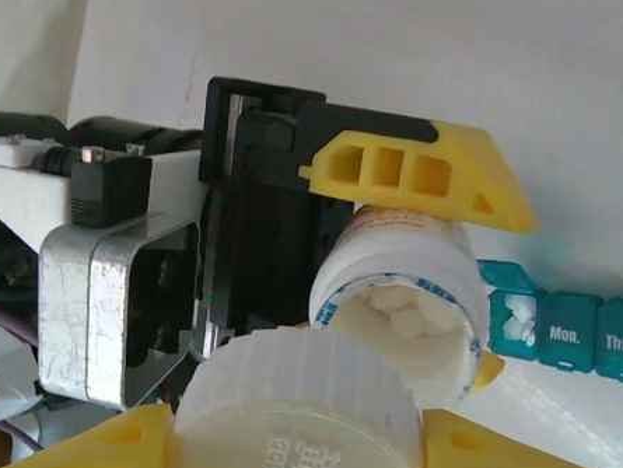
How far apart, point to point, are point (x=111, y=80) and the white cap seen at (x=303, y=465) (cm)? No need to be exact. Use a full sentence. distance from point (x=111, y=80) to the white cap seen at (x=303, y=465) is roughly 58 cm
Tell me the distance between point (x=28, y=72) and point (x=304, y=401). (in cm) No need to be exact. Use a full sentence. distance from point (x=28, y=72) to point (x=304, y=401) is roughly 71 cm
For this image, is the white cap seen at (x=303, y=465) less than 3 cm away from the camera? No
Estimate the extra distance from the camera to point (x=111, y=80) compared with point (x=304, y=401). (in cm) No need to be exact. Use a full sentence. Subtracting the depth of point (x=304, y=401) from that of point (x=111, y=80) gives 50 cm.
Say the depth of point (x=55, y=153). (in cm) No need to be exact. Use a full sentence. From the viewpoint of this photo, point (x=55, y=153) is 13 cm away.
